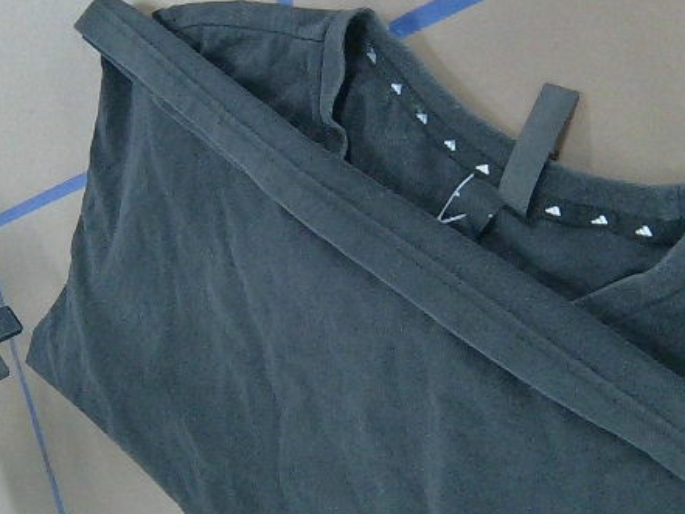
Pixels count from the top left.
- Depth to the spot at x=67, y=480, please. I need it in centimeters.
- About 61.9 cm.
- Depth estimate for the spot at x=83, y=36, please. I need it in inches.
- Roughly 18.5 in from the viewpoint.
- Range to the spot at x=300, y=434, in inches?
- It's roughly 16.9 in from the lens.
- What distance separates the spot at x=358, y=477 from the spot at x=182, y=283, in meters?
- 0.172 m
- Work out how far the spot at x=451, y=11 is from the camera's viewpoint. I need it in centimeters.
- About 33.2 cm from the camera.
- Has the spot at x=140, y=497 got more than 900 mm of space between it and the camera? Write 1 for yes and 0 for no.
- 0
